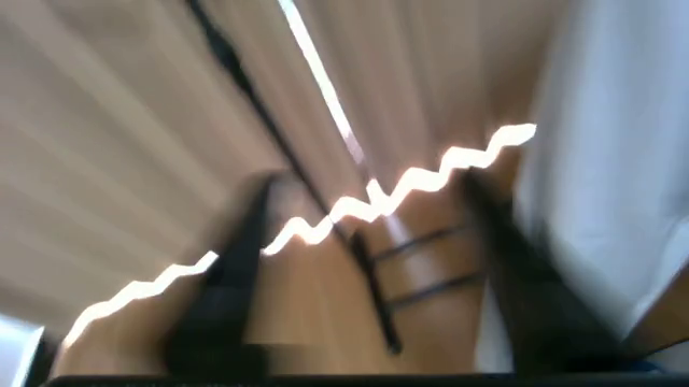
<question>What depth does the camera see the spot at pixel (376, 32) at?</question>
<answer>77.1 cm.</answer>
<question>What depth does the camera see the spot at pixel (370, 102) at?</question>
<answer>88.9 cm.</answer>
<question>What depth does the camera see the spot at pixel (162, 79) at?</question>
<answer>74.2 cm.</answer>
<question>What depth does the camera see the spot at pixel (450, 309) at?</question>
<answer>96.0 cm.</answer>
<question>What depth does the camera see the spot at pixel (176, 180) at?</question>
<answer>92.9 cm.</answer>
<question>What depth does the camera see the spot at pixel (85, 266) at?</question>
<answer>106.5 cm.</answer>
